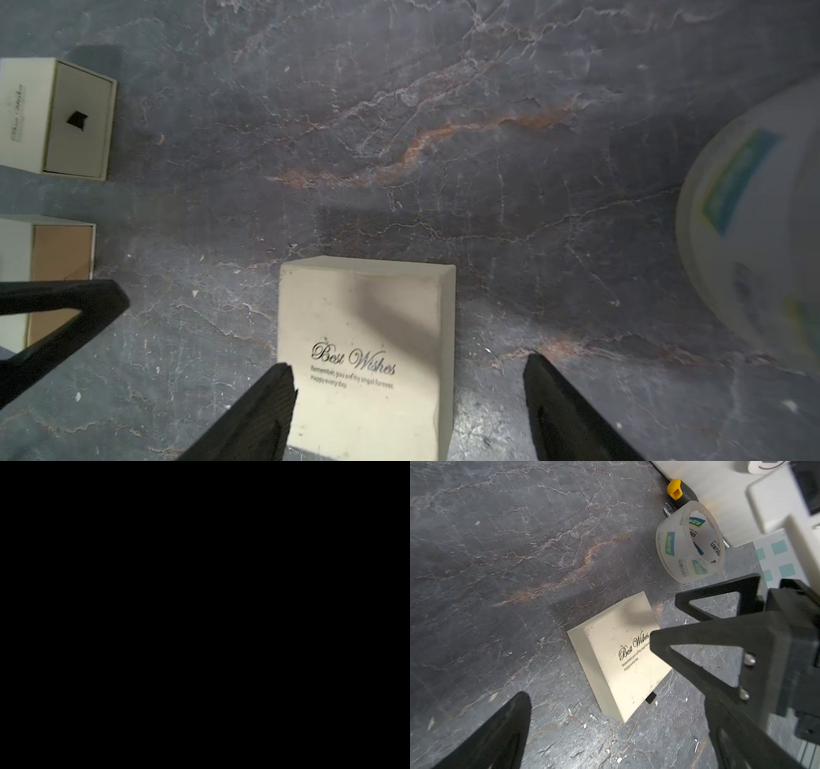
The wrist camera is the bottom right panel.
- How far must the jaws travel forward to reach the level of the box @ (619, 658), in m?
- About 0.062 m along the axis.
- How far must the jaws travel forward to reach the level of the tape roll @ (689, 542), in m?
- About 0.192 m along the axis.
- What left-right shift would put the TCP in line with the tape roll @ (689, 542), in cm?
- Just about 9.5 cm to the right.
